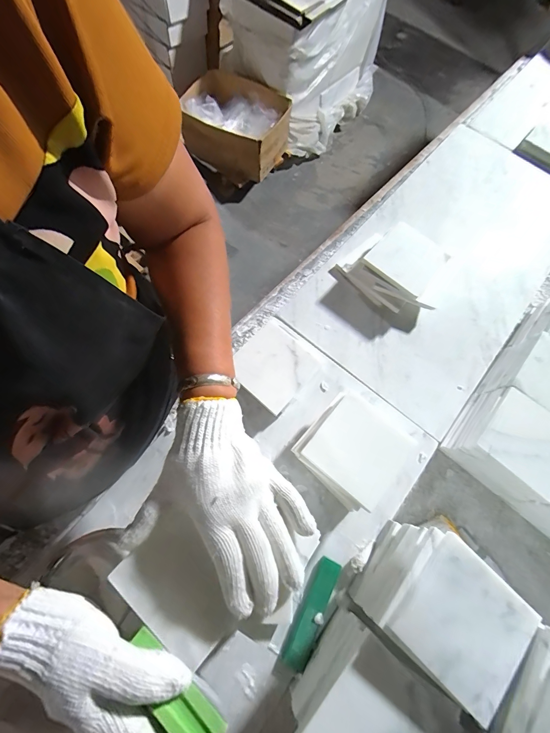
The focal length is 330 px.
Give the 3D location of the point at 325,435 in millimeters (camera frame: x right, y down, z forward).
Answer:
(61, 83, 394)

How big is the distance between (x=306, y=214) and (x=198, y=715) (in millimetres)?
1722

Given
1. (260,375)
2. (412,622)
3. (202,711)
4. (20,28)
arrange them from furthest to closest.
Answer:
(260,375), (412,622), (202,711), (20,28)

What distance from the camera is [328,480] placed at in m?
0.386

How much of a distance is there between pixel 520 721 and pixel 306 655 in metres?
0.198

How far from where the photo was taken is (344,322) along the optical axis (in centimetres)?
52.5

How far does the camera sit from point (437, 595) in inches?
11.08

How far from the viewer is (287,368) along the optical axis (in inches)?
18.27

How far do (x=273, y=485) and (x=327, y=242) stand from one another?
0.465 metres

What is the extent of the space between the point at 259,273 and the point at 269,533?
1.402m

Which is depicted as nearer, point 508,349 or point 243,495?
point 243,495

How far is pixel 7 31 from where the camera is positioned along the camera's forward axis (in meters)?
0.137

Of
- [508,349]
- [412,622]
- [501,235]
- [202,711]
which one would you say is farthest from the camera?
[501,235]

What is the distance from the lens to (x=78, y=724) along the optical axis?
0.217 m

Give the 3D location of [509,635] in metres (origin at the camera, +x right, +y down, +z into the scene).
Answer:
(0.203, 0.233, 0.283)

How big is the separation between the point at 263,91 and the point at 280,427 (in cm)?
150.6

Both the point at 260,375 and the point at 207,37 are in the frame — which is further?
the point at 207,37

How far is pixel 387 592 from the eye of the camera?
324mm

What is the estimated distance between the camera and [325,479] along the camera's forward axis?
1.277 ft

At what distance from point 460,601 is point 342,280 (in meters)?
0.441

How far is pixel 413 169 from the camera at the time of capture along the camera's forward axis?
2.166 feet

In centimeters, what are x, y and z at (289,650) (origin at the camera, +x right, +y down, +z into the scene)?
(1.7, 32.0, 36.8)

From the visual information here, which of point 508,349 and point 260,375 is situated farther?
point 508,349
